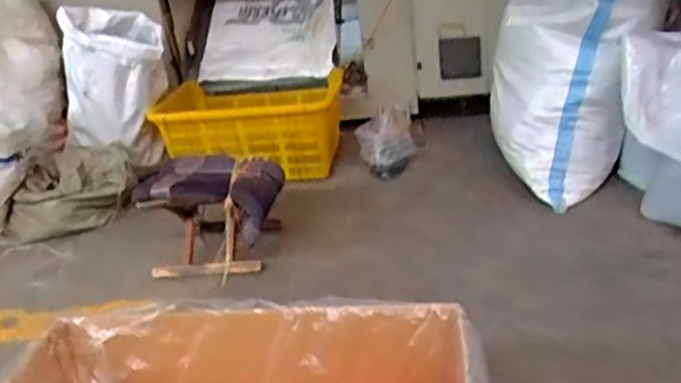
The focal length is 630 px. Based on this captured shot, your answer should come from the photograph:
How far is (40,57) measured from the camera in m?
2.133

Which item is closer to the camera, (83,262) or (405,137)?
(83,262)

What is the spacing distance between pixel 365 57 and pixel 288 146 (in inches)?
23.14

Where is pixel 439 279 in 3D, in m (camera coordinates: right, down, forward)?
(0.233, 0.206, 1.471)

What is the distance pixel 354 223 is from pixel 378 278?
22.7 cm

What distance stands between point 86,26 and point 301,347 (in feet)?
4.819

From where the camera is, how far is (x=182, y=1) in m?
2.227

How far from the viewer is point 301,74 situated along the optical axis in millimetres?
2221

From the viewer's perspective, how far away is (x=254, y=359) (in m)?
0.888

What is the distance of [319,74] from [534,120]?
2.728 ft

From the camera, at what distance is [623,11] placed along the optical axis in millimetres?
1652

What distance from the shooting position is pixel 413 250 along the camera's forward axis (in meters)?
1.543

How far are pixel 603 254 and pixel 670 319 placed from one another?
220 mm

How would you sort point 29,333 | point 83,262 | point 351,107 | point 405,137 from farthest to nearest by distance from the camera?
1. point 351,107
2. point 405,137
3. point 83,262
4. point 29,333

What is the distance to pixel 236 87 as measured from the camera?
228.0cm

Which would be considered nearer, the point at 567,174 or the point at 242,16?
the point at 567,174

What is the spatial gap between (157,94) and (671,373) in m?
1.612

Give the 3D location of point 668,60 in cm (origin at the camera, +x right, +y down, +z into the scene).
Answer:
(86.5, -34.6, 162.6)

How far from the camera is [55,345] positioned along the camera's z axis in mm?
890

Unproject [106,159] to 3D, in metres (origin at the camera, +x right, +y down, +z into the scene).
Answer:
(-0.713, -0.097, 1.936)

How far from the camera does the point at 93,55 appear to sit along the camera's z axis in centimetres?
188.0

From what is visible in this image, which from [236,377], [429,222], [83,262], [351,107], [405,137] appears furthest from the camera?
[351,107]

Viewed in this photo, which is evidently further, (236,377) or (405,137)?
(405,137)
